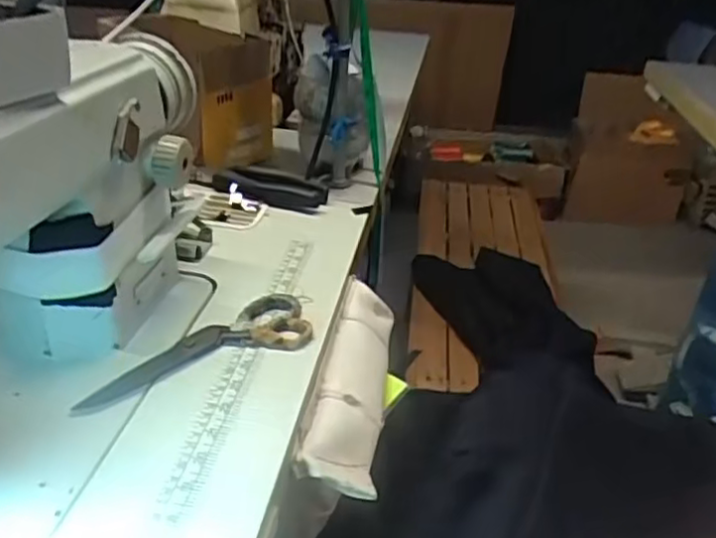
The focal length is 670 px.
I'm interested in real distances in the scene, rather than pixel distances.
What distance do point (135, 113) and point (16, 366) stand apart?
0.21 metres

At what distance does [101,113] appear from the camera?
45.8 centimetres

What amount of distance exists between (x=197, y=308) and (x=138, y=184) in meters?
0.13

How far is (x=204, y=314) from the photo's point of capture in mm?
586

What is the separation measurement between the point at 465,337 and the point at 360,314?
524mm

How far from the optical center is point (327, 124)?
2.880 feet

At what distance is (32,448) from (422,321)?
0.82 meters

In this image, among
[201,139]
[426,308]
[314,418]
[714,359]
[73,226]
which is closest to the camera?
[73,226]

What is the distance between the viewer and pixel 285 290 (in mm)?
627

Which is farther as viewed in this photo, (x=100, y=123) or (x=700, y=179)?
(x=700, y=179)

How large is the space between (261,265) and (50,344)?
8.65 inches

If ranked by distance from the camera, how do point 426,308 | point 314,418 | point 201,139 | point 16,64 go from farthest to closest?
1. point 426,308
2. point 201,139
3. point 314,418
4. point 16,64

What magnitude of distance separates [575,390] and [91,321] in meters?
0.52

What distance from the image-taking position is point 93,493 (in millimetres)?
414

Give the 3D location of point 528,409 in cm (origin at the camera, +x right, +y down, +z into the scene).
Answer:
(17.4, 14.4, 68.7)

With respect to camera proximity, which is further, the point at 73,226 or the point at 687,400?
the point at 687,400

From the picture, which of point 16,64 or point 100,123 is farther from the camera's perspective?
point 100,123

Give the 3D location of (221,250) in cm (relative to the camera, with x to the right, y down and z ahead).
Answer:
(-13.9, -1.9, 68.4)

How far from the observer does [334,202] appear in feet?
2.60

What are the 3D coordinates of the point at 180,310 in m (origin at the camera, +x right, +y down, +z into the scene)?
(-0.155, 0.036, 0.587)

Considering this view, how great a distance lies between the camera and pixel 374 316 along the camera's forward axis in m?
0.65

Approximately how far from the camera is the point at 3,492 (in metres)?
0.40

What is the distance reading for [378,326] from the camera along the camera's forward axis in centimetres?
64.3
